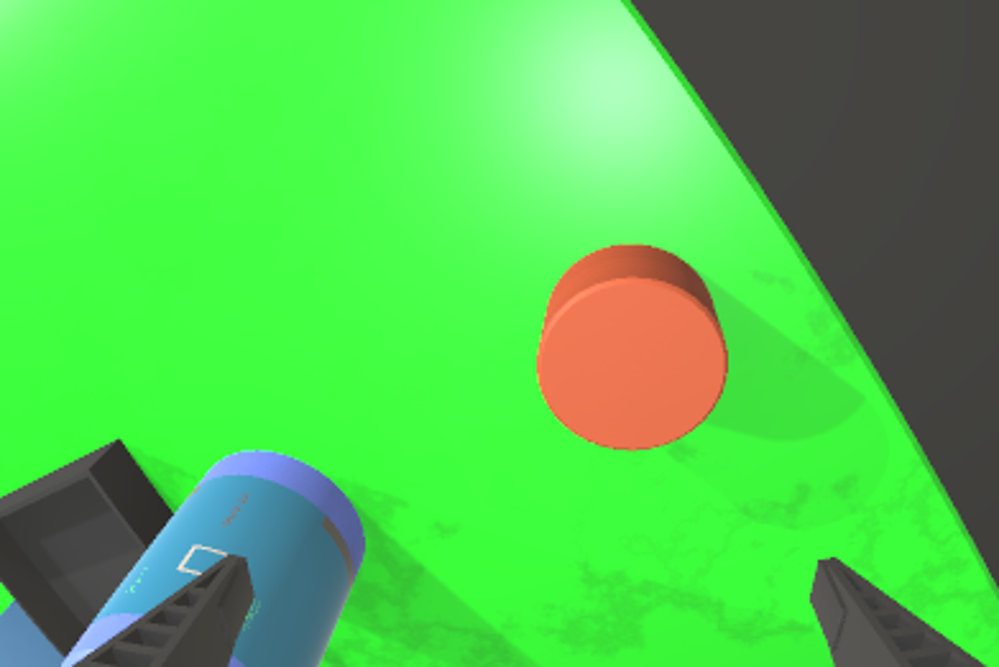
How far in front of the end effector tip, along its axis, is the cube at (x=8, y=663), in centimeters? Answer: Roughly 8.5 centimeters.
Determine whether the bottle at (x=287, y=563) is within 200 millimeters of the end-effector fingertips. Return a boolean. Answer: True
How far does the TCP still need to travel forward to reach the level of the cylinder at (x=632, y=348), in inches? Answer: 2.6 inches ahead.
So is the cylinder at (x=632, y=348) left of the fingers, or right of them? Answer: My answer: right.
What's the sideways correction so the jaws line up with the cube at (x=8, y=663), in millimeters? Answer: Estimate: 218 millimeters to the left.
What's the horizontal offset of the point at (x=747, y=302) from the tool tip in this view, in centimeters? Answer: Just about 5.9 centimeters to the right.
